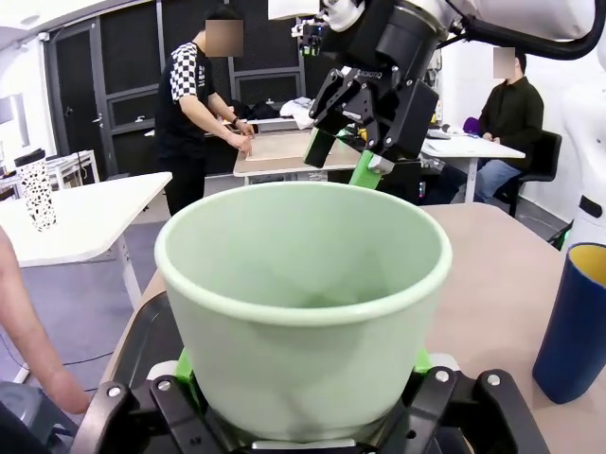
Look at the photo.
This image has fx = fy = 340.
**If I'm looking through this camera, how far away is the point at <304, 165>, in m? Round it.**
1.46 m.

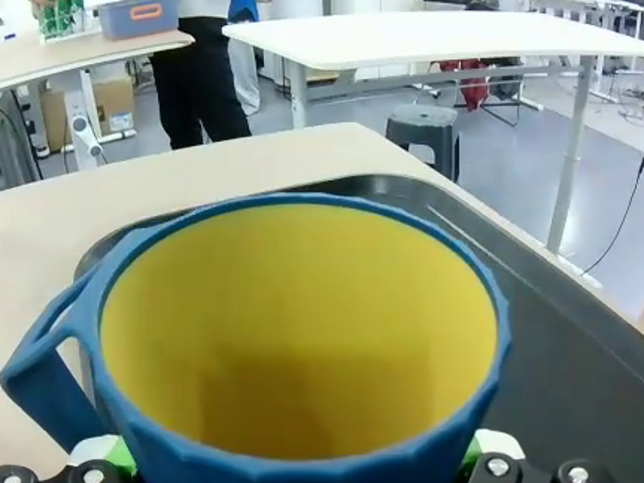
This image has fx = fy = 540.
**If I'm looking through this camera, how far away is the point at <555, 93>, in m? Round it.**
3.79 m.

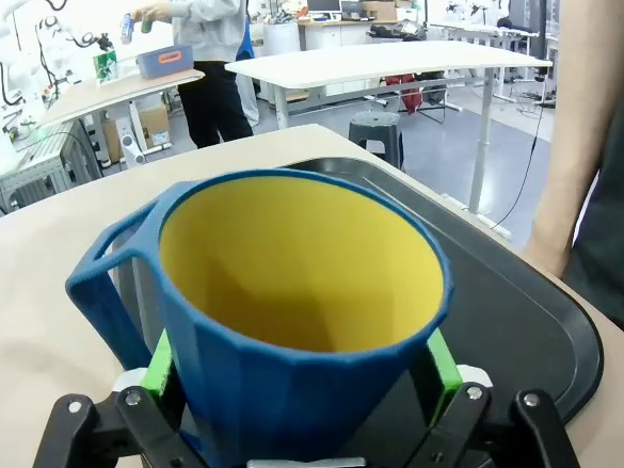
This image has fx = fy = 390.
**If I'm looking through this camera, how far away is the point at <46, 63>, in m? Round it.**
2.62 m.

